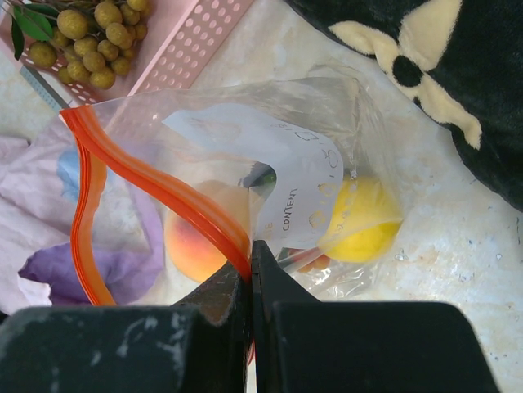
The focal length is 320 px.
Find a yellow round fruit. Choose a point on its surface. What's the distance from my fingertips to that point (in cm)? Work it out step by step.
Where the fingertips would meet: pixel (253, 242), depth ≈ 14.9 cm
Yellow round fruit: pixel (42, 53), depth ≈ 35.9 cm
Ahead = object depth - fingertip depth = 35.9 - 14.9 = 21.0 cm
Right of the fingertips ≈ -24.4 cm
Down from the fingertips ≈ -18.5 cm
Total distance = sqrt(ahead^2 + right^2 + down^2) = sqrt(21.0^2 + (-24.4)^2 + (-18.5)^2) = 37.1 cm
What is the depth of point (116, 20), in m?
0.343
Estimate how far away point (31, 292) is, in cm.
36.0
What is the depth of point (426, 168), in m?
0.305
